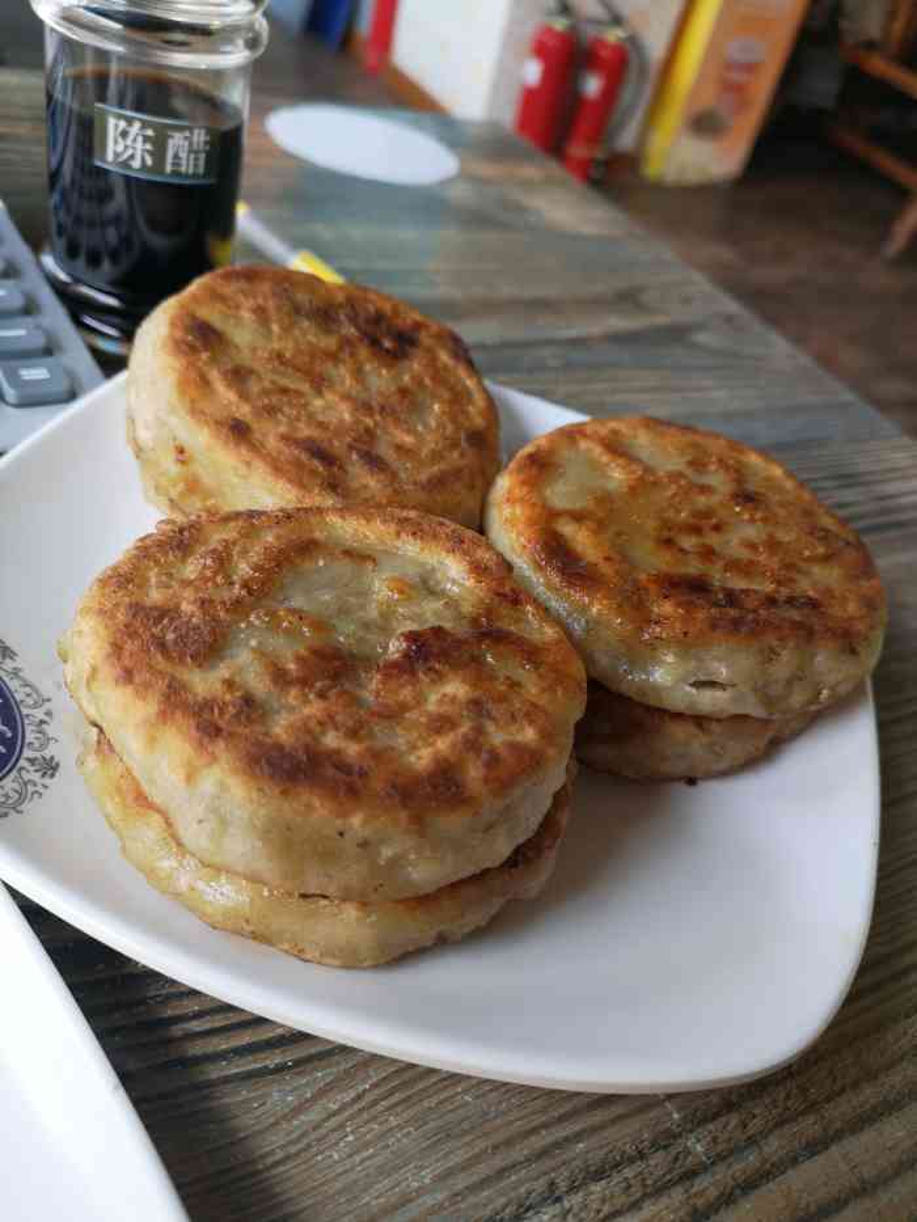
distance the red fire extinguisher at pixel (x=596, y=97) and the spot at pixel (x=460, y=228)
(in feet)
7.5 feet

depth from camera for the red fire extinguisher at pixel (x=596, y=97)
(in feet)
14.5 feet

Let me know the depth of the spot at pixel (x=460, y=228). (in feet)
7.6 feet

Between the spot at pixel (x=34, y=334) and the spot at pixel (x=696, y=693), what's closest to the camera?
the spot at pixel (x=696, y=693)

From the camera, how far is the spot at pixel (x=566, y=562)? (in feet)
4.7 feet

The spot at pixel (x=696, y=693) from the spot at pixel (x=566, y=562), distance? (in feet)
0.5 feet

